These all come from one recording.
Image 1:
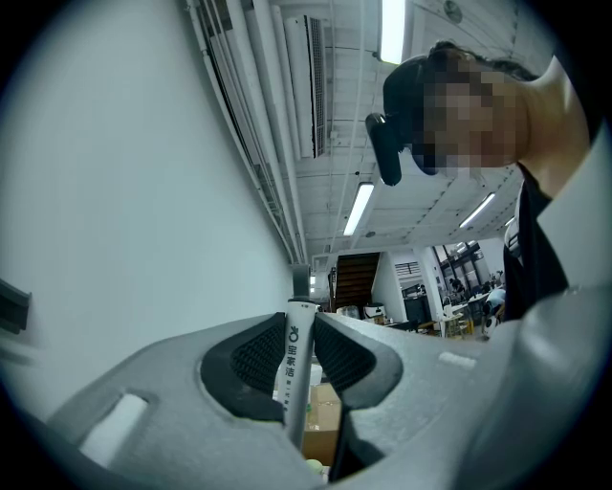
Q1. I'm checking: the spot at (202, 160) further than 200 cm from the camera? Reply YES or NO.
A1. NO

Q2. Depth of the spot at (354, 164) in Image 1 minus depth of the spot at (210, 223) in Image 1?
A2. Around 86.8 cm deeper.

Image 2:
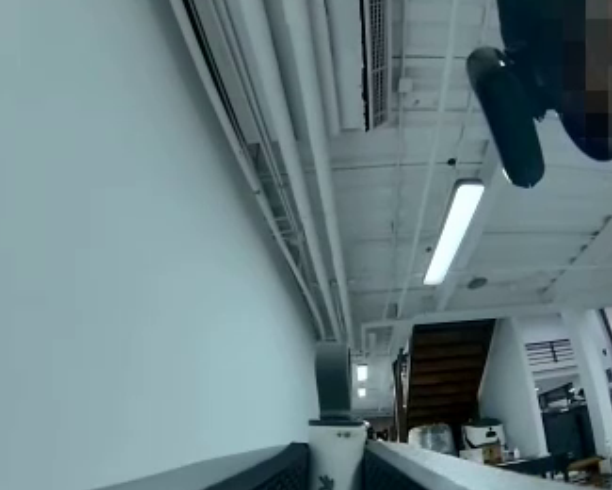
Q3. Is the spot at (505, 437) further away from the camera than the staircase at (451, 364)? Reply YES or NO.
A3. NO

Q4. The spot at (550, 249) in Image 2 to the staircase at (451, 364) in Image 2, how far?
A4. ~225.2 cm

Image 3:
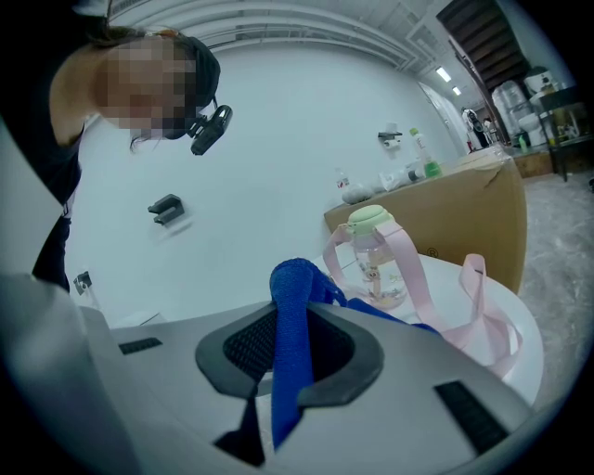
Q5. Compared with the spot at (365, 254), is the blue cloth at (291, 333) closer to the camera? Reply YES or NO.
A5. YES

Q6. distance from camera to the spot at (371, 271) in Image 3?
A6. About 21.1 cm from the camera.

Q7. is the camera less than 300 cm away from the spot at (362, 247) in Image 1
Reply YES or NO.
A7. NO

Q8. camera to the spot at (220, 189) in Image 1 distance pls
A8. Looks like 101.0 cm.

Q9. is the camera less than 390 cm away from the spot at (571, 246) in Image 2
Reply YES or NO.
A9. YES

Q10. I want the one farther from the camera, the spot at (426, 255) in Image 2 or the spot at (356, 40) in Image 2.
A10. Looks like the spot at (426, 255) in Image 2.

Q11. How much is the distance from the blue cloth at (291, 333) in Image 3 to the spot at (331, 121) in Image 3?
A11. Just about 127.5 cm.

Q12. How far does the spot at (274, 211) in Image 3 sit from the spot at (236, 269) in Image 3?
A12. 39.7 cm or so.

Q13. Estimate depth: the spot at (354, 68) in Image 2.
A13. About 133.4 cm.

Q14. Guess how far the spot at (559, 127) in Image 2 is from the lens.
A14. Its depth is about 154.1 cm.

